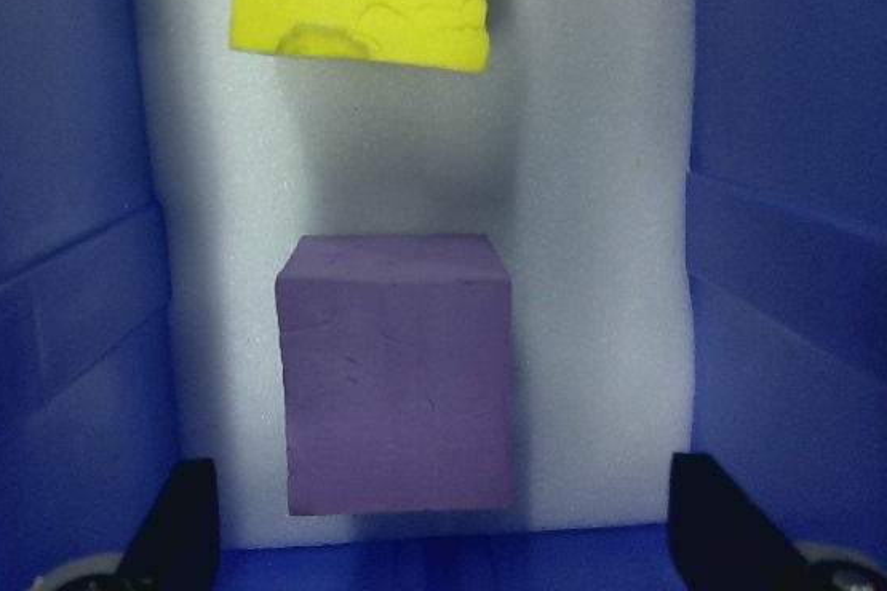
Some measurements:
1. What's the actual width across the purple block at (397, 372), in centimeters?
It's about 5.6 cm across.
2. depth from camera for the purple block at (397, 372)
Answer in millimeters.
Maybe 182 mm.
